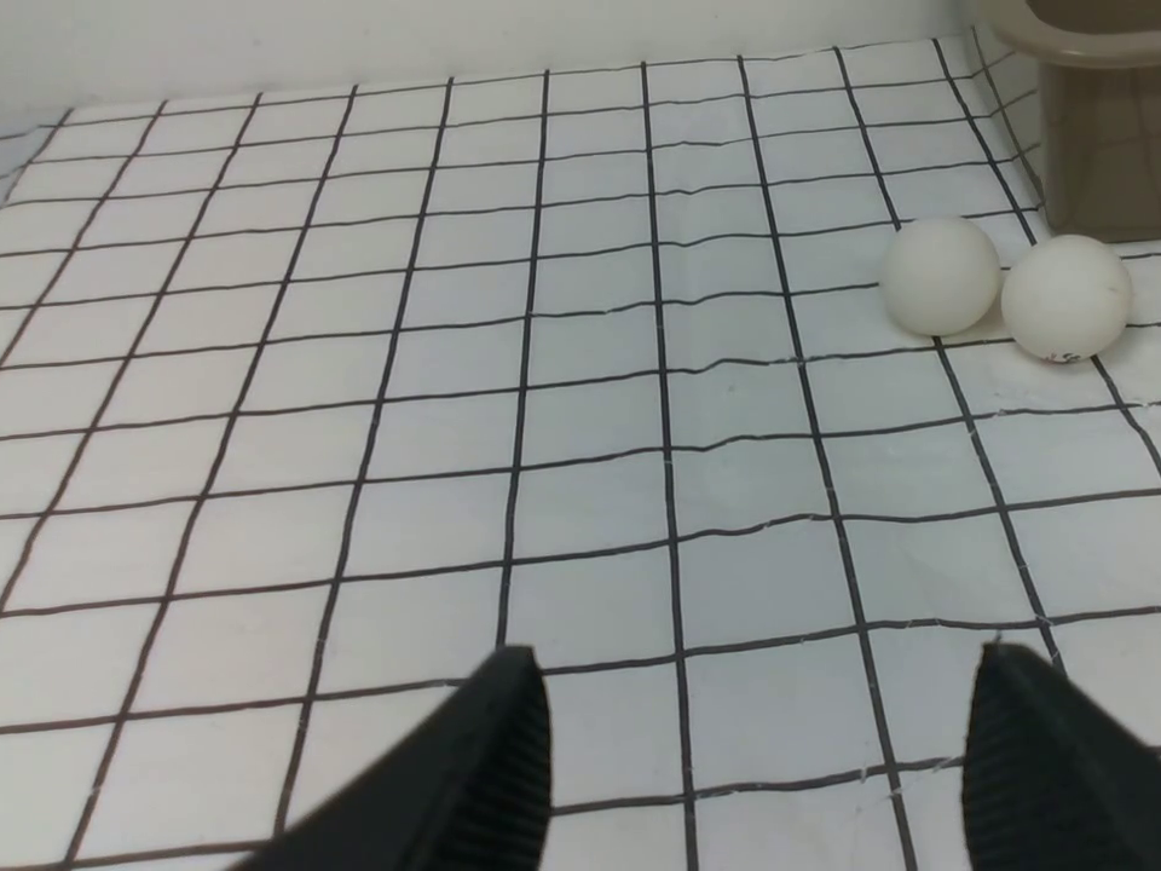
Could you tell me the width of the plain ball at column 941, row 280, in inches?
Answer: 1.6 inches, roughly.
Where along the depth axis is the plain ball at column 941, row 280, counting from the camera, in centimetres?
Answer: It's 36.1 centimetres away.
